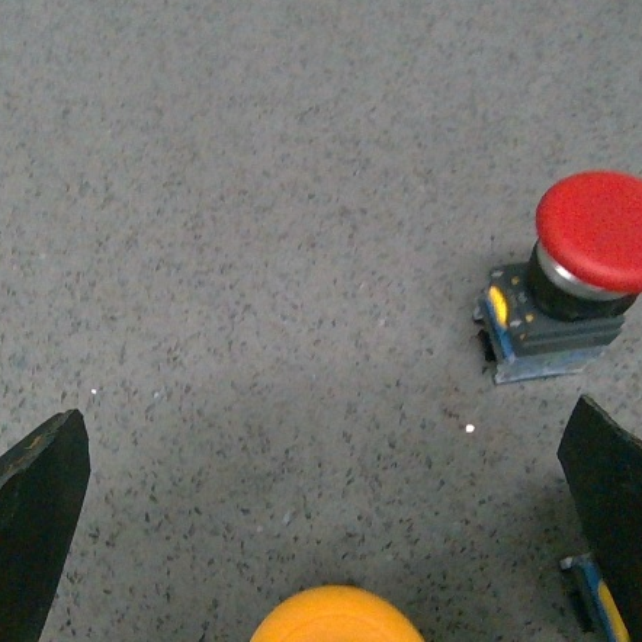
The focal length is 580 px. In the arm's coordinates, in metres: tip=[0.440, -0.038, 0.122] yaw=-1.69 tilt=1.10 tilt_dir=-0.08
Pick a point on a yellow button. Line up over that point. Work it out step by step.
Yellow button: at (326, 613)
Where the gripper would land: (307, 538)
Gap right in the image: about 0.002 m
Gap up in the image: about -0.027 m
Image right, in the arm's axes = (cos(yaw), sin(yaw)) = (cos(-1.69), sin(-1.69)) = (-0.119, -0.993)
Image up, in the arm's axes = (-sin(yaw), cos(yaw)) = (0.993, -0.119)
Move = gap right * image right + gap up * image up = 0.002 * (-0.119, -0.993) + (-0.027) * (0.993, -0.119) = (-0.027, 0.001) m
Goal = tip + move = (0.440, -0.038) + (-0.027, 0.001) = (0.413, -0.037) m
Length of the move = sqrt((-0.027)^2 + 0.001^2) = 0.027 m
Lined up before moving (within 0.02 m)? 0.027 >= 0.02, so no
